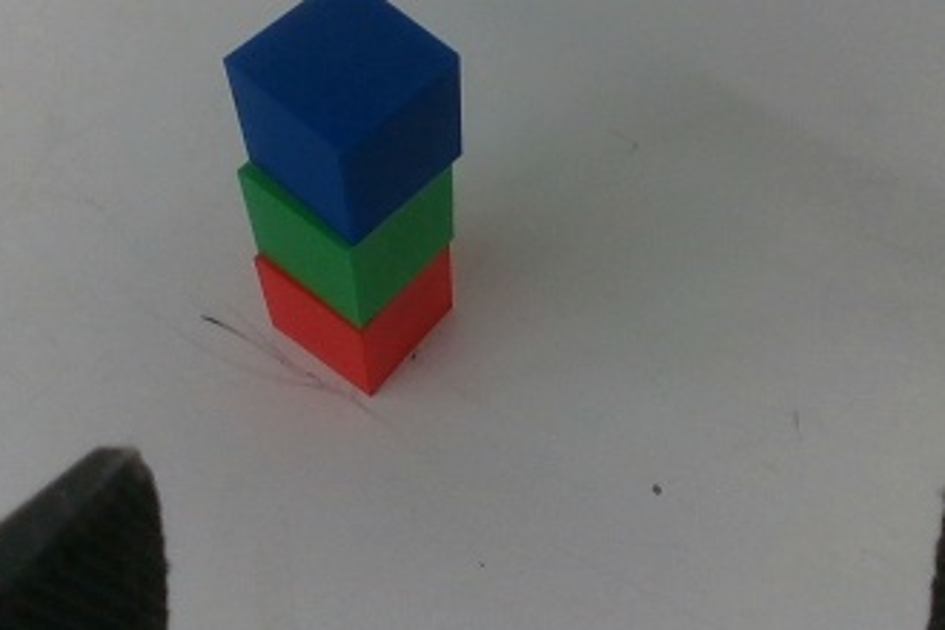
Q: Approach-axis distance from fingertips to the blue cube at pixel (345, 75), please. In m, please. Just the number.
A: 0.262
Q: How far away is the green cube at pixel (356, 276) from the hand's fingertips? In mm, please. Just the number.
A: 299
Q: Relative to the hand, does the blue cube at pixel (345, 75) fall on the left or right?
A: left
